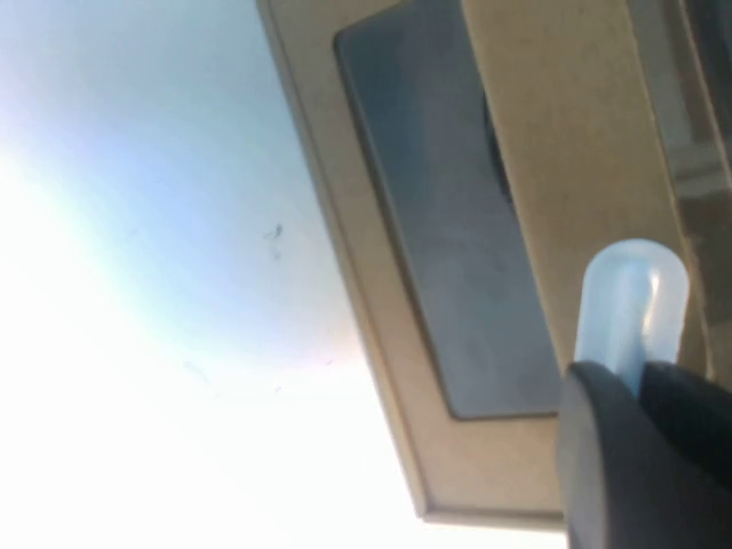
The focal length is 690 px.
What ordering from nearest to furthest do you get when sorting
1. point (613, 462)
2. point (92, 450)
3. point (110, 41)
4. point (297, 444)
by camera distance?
point (613, 462)
point (92, 450)
point (110, 41)
point (297, 444)

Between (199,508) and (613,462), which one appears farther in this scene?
(199,508)

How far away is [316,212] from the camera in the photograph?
33.5 centimetres

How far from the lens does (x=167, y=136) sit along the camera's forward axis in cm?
26.8

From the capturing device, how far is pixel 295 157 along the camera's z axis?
1.078 ft

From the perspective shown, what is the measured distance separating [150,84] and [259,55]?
69 mm

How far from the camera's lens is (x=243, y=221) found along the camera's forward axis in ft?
0.964

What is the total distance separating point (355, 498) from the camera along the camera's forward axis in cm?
32.0

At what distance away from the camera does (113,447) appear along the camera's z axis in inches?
8.86

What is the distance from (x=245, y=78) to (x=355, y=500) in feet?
0.652

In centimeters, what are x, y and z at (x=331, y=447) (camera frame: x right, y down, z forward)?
(-1.2, 7.5, 31.4)

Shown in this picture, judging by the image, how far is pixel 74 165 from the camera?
0.234 m

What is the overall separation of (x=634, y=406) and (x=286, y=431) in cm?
21.5

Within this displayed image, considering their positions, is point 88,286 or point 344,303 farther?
point 344,303

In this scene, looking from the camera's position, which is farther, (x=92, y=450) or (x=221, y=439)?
(x=221, y=439)

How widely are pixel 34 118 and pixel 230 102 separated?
94 mm

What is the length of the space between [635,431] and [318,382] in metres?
0.235

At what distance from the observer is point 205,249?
0.898 ft

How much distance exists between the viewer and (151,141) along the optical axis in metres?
0.262

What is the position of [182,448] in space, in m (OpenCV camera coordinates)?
(-0.062, 0.059, 0.247)

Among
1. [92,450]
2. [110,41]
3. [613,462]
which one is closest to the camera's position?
[613,462]

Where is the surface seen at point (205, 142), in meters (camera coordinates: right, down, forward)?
(-0.062, -0.058, 0.285)
